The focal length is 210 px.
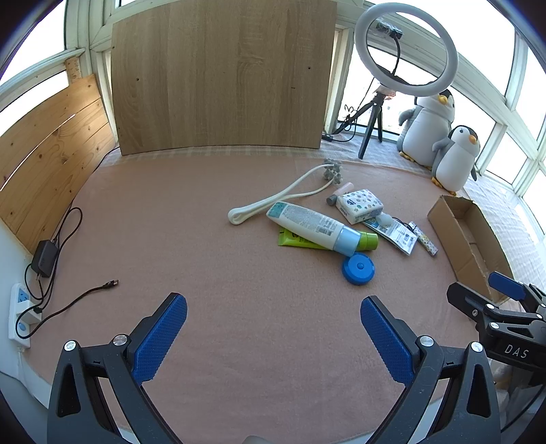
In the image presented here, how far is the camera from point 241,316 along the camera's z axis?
0.242 meters

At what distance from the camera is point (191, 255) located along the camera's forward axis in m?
0.288

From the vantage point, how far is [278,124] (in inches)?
18.00

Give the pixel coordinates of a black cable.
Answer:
[68, 304]

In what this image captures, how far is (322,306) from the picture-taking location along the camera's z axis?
0.842 ft

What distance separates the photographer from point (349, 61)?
0.408m

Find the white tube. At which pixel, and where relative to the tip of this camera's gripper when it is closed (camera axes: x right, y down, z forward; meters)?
(312,227), offset (0.054, -0.042, 0.161)

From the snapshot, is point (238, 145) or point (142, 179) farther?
point (238, 145)

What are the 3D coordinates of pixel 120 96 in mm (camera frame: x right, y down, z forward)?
(-397, -352, 345)

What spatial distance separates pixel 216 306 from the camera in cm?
24.7

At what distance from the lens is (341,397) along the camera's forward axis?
0.595 feet

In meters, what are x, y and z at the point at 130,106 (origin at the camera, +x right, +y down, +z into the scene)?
(-0.367, -0.325, 0.370)

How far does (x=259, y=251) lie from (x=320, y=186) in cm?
19.3

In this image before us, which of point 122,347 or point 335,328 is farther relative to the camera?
point 335,328

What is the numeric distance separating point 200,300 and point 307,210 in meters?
0.198

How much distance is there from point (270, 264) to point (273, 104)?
0.367 meters

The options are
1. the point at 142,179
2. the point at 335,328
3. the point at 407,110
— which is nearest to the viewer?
the point at 335,328

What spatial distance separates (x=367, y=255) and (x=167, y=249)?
31.2 centimetres

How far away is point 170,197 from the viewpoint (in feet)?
1.178
